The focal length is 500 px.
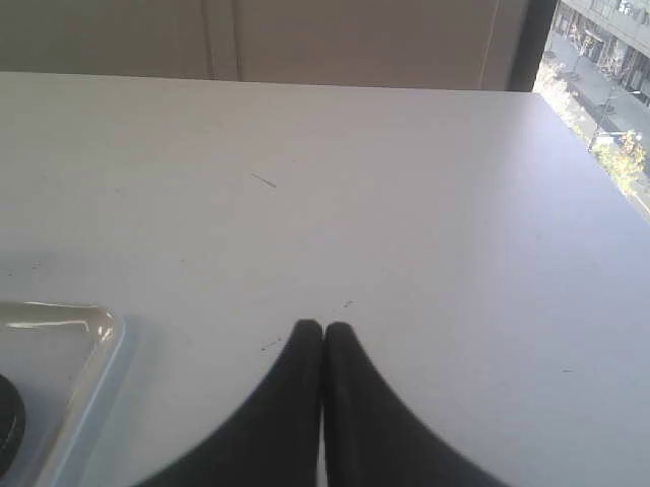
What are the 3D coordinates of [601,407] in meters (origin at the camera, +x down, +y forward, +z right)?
(0.101, 0.274, 0.151)

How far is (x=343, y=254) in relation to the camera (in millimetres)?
380

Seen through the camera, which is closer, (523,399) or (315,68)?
(523,399)

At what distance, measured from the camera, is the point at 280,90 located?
2.127 feet

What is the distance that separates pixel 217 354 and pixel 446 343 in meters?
0.14

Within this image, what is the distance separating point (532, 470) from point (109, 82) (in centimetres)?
65.3

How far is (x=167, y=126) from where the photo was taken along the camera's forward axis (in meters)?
0.56

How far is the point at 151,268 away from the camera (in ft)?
1.21

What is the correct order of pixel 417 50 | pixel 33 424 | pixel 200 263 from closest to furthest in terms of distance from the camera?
pixel 33 424 → pixel 200 263 → pixel 417 50

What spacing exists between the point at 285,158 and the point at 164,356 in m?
0.25

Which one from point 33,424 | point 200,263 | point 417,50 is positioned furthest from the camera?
point 417,50

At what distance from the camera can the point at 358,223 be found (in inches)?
16.24

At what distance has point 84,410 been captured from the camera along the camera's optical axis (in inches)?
10.79

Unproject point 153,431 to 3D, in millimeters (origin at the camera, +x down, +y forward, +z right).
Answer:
(110, 264, -89)

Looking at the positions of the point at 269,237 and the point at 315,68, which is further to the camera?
the point at 315,68

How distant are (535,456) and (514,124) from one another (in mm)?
402

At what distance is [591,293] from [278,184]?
26.7cm

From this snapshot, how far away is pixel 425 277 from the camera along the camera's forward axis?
0.36 meters

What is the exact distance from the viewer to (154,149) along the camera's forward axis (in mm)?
519

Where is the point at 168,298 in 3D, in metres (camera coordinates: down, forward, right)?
(0.053, 0.343, -0.106)

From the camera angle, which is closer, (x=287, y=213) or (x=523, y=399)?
(x=523, y=399)

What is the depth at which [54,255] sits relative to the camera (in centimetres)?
38.0

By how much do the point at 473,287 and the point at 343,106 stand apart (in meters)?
0.33
